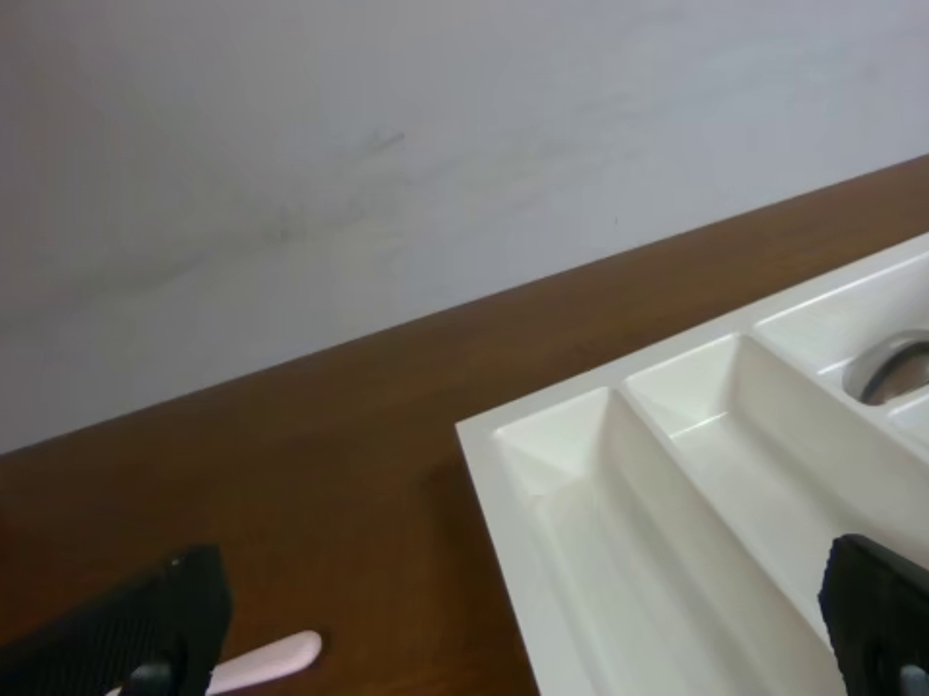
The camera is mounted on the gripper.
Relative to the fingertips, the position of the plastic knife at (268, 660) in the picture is lower.
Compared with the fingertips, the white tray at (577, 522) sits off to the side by 0.025 m right.
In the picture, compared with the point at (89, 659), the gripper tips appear higher.
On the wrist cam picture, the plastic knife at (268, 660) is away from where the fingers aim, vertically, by 0.202 m down.
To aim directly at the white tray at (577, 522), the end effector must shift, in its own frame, down.
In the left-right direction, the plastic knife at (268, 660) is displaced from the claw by 0.130 m left.
